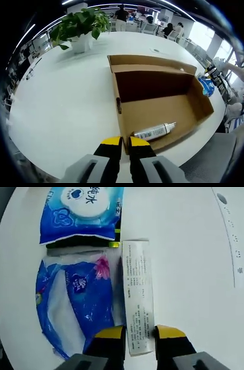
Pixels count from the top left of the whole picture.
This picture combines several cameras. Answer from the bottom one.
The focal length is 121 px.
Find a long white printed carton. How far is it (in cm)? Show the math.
Location: (138, 292)
Opposite edges: (124, 298), (152, 296)
Apparent span = √((152 - 124)² + (298 - 296)²) = 28 px
Actual span ≈ 2.6 cm
Depth = focal length × actual span / apparent span = 121 × 2.6 / 28 = 11.2 cm
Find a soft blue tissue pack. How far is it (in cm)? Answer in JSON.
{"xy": [73, 304], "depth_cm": 9.8}
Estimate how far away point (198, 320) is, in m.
0.19
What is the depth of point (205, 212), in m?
0.22
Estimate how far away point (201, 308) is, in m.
0.19
